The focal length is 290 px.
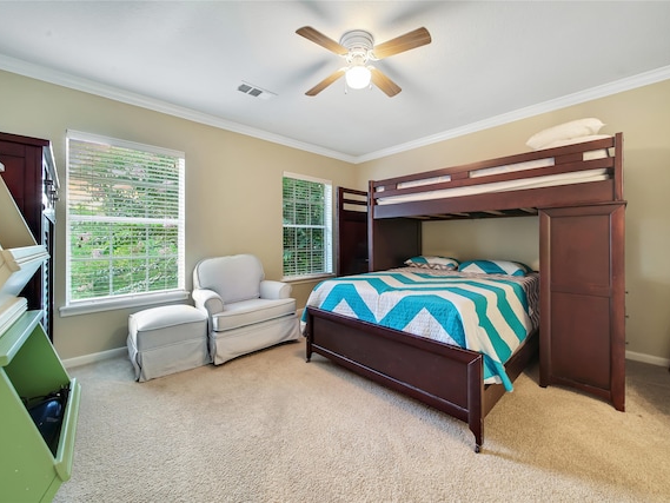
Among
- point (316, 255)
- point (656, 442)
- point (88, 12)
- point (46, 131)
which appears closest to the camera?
point (656, 442)

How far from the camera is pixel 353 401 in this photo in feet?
6.77

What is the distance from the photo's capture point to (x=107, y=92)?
109 inches

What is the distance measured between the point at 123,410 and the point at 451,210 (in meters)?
2.97

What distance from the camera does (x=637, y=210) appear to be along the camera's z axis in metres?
2.48

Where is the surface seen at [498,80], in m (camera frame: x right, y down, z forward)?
(1.48, -1.53, 2.54)

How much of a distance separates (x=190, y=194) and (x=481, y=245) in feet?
11.5

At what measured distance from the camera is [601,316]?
1.95 metres

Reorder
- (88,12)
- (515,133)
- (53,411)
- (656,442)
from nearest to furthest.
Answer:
1. (53,411)
2. (656,442)
3. (88,12)
4. (515,133)

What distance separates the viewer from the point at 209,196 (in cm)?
339

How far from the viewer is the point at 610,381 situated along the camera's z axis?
1.90 metres

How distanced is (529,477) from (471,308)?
836 millimetres

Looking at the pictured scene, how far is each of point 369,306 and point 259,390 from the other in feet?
3.48

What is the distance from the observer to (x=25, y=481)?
2.32 feet

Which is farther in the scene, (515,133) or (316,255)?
(316,255)

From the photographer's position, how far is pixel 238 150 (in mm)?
3630

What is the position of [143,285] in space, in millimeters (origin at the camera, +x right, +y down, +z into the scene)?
(-1953, 350, 3038)

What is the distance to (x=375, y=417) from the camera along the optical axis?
6.12 ft

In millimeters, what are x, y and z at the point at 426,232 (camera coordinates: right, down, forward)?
(1343, -272, 4131)

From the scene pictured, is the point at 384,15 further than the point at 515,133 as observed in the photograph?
No

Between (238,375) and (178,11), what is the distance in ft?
8.66

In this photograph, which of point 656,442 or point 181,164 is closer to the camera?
point 656,442

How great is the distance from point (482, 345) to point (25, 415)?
1.82m
